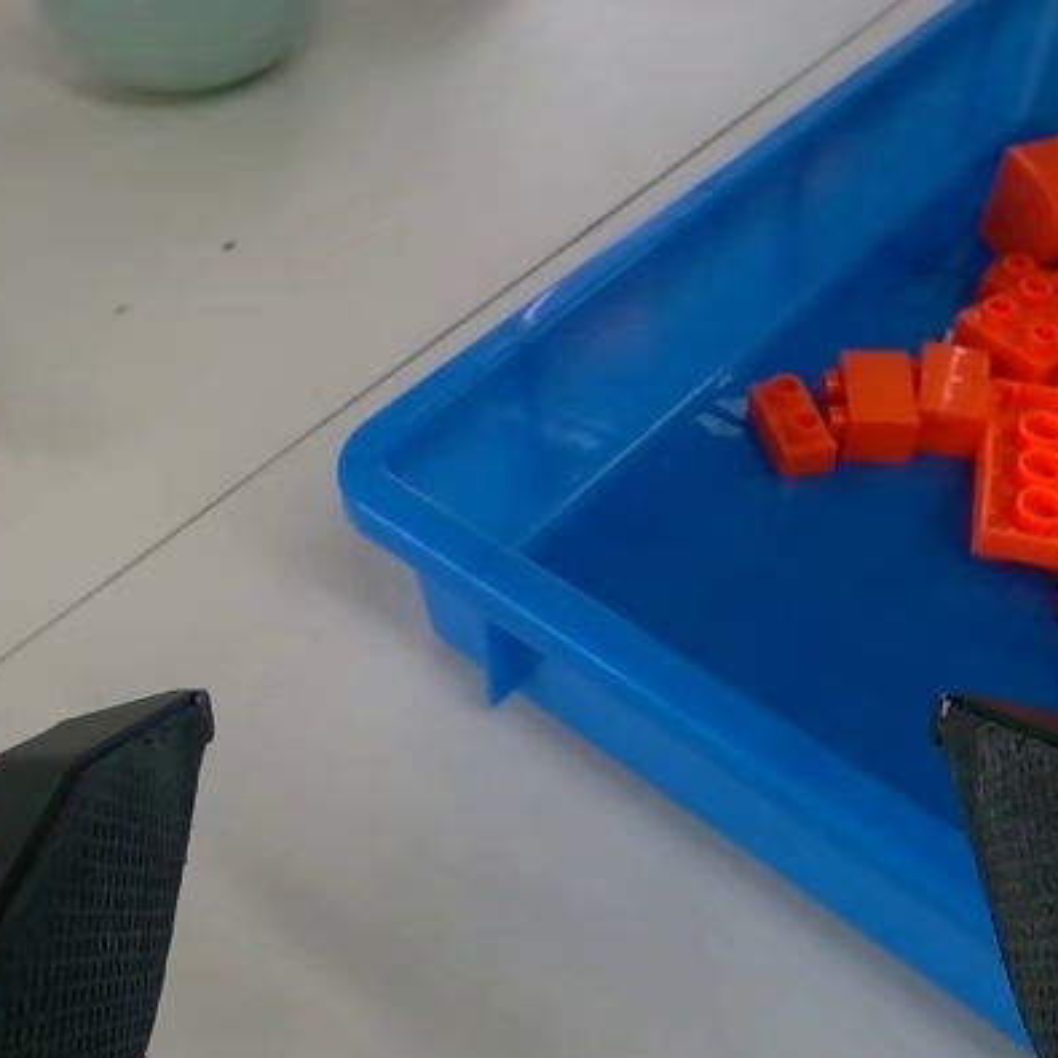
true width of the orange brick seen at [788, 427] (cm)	1.7
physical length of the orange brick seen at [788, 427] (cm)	2.9
